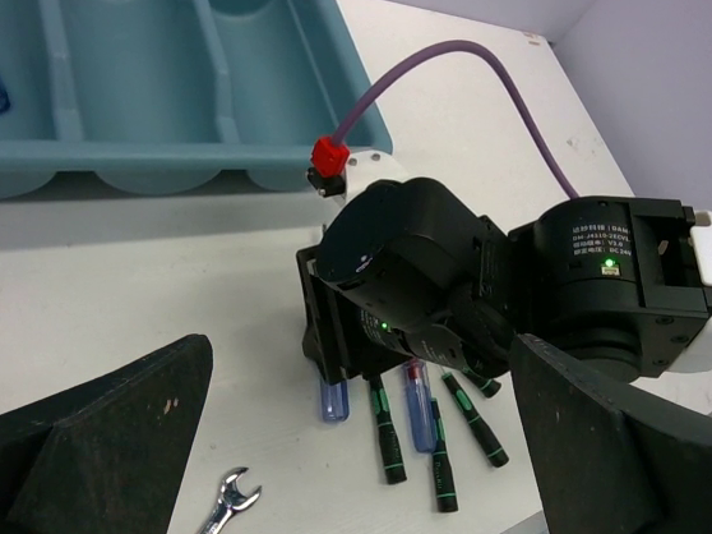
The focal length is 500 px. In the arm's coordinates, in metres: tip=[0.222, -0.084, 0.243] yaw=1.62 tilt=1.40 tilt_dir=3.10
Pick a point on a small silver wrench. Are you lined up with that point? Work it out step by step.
Small silver wrench: pixel (231, 502)
Where the gripper would land if lowered vertically: (201, 464)
Error right in the picture ~ 0.024 m
Error up in the picture ~ -0.025 m
Picture right, in the arm's axes = (cos(yaw), sin(yaw)) = (cos(1.62), sin(1.62)) = (-0.049, 0.999)
Picture up, in the arm's axes = (-sin(yaw), cos(yaw)) = (-0.999, -0.049)
Move = error right * picture right + error up * picture up = 0.024 * (-0.049, 0.999) + (-0.025) * (-0.999, -0.049) = (0.024, 0.025) m
Target = tip + move = (0.222, -0.084) + (0.024, 0.025) = (0.246, -0.059) m
Length of the move = sqrt(0.024**2 + 0.025**2) = 0.035 m
Lined up (within 0.02 m)? 0.035 >= 0.02, so no
